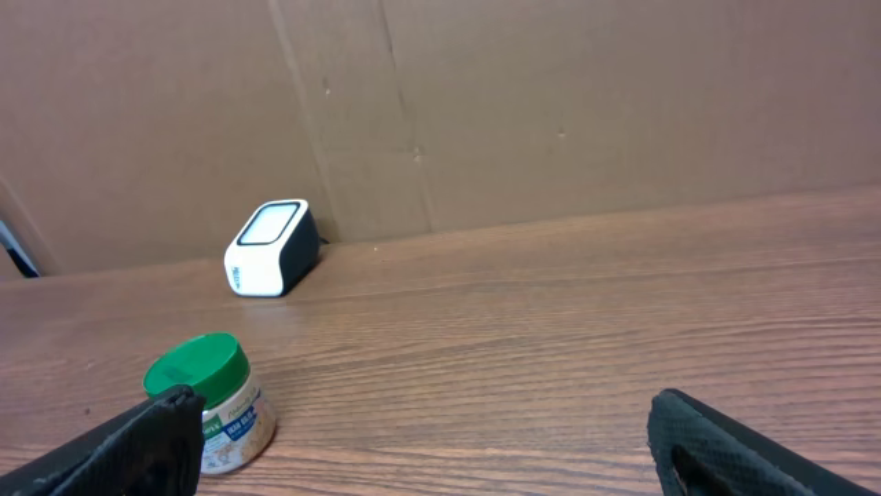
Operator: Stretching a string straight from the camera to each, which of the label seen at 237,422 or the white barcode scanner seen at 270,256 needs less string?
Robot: the label
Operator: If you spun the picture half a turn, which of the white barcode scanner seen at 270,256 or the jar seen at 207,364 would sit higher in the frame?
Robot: the jar
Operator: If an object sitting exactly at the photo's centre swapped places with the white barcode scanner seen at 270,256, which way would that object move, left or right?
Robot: left
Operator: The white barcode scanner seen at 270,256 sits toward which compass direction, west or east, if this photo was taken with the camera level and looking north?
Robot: west
